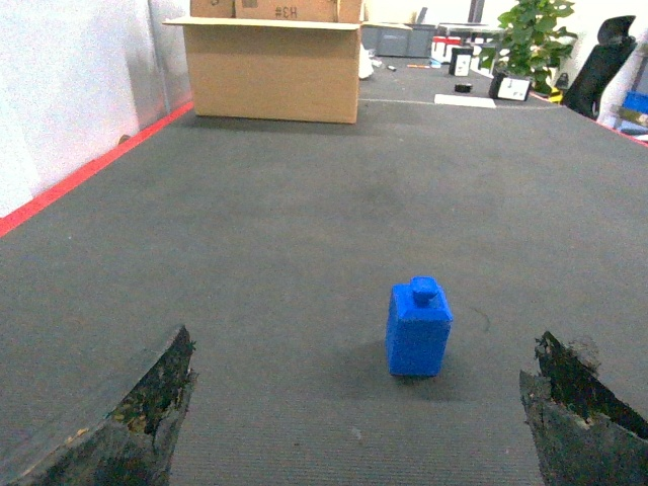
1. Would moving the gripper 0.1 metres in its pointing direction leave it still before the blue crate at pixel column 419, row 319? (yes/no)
yes
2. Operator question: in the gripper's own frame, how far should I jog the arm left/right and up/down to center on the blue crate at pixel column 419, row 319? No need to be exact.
right 0.06 metres, down 0.15 metres
